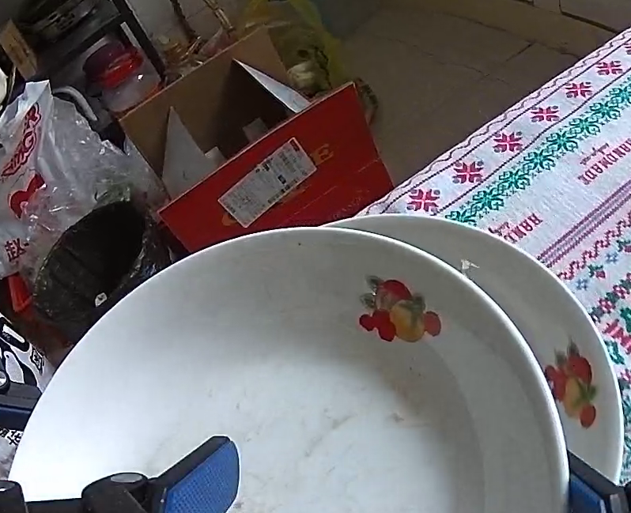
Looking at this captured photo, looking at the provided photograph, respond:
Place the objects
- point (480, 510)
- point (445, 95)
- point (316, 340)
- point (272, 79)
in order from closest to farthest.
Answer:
1. point (480, 510)
2. point (316, 340)
3. point (272, 79)
4. point (445, 95)

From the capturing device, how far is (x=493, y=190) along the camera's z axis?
273 millimetres

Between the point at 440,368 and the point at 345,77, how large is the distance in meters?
1.11

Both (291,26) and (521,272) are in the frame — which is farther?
(291,26)

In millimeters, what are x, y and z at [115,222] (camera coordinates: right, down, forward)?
(-344, -63, 974)

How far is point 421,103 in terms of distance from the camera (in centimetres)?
128.6

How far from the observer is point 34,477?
0.549 ft

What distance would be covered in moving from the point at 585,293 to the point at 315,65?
105.9cm

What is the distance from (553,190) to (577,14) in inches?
42.06

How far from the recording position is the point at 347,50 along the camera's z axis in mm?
1540

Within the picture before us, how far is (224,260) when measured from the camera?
18.8 cm

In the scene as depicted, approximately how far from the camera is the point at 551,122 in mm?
288

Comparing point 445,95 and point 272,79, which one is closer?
point 272,79

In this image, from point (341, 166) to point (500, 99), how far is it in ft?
1.81

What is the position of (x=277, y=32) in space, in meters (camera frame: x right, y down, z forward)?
(-0.087, -0.471, 1.177)

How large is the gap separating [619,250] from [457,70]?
1190 mm

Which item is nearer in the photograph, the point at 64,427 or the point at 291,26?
the point at 64,427

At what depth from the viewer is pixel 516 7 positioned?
1.24 metres

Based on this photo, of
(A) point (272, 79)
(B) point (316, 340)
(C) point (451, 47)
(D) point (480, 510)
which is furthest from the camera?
(C) point (451, 47)

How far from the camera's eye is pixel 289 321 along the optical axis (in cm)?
18.2

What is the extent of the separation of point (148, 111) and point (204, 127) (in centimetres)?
10.8

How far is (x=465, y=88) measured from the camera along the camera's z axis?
126.4cm

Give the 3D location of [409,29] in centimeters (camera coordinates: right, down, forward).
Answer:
(23.8, -61.8, 150.0)
